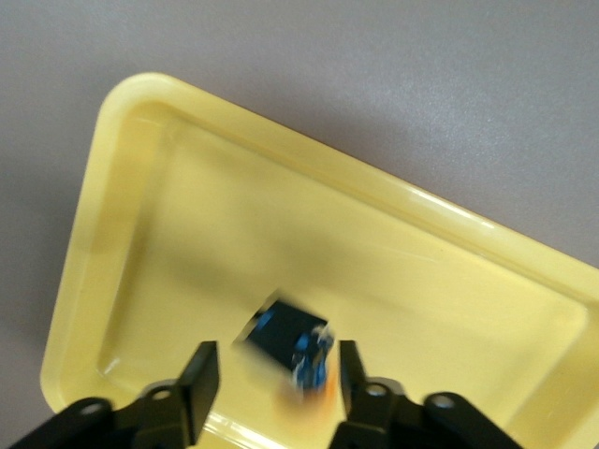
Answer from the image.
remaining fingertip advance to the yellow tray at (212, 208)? About 7.9 cm along the axis.
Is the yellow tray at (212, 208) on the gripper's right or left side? Left for the yellow tray at (212, 208).
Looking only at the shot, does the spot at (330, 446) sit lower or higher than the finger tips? In the shot, the spot at (330, 446) appears lower than the finger tips.
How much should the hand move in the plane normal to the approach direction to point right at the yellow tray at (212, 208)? The gripper should go 4.6 cm to the left and 6.3 cm up.
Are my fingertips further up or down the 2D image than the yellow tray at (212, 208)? In the 2D image, the fingertips appear further down.
